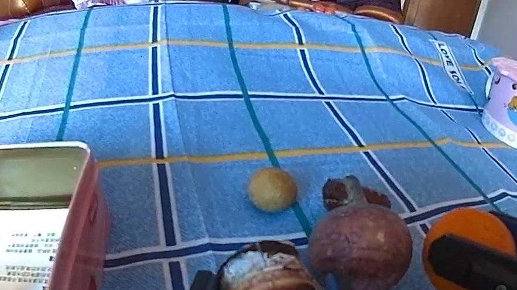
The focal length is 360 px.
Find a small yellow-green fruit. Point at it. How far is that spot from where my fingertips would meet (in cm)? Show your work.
Where the fingertips would meet: at (270, 284), depth: about 13.1 cm
Small yellow-green fruit: at (273, 187), depth: about 20.1 cm
Forward = object depth - fingertip depth = 20.1 - 13.1 = 7.0 cm
Right of the fingertips: about 0.1 cm
Down from the fingertips: about -3.6 cm
Straight-line distance = sqrt(forward^2 + right^2 + down^2) = sqrt(7.0^2 + 0.1^2 + (-3.6)^2) = 7.9 cm
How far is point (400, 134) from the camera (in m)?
0.305
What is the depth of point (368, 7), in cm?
289.4
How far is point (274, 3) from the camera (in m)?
2.780
